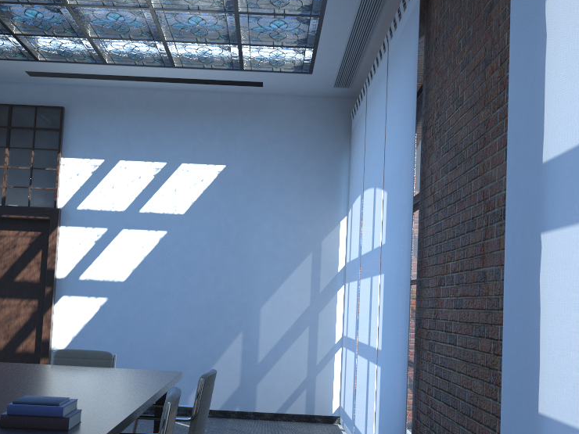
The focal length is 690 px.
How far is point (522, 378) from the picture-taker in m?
2.55

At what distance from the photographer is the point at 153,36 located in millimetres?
7006

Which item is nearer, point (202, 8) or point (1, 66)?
point (202, 8)

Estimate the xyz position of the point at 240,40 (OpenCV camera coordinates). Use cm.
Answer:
(-49, -176, 701)

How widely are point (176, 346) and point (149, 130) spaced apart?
2.69 meters

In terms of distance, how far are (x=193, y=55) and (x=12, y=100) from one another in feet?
8.77

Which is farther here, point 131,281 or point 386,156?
point 131,281

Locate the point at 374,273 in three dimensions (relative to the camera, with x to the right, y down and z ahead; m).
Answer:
(0.75, 0.50, 6.16)

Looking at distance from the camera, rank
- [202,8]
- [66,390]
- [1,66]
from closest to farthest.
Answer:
[66,390], [202,8], [1,66]

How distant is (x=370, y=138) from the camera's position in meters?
6.90

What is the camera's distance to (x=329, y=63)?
7.57 metres

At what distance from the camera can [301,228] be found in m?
8.52

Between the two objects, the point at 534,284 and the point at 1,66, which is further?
the point at 1,66

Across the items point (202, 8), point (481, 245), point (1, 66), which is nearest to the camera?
point (481, 245)

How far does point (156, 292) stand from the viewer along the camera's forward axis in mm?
8365

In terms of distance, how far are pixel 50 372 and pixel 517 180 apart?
12.2 feet

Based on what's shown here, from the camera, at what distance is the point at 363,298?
6764 mm

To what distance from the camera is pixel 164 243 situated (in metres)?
8.44

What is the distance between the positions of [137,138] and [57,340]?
2661mm

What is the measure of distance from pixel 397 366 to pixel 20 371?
2.73 meters

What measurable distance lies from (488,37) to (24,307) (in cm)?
673

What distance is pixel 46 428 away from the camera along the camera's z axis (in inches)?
113

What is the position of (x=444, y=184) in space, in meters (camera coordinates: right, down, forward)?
(0.92, -0.19, 4.19)
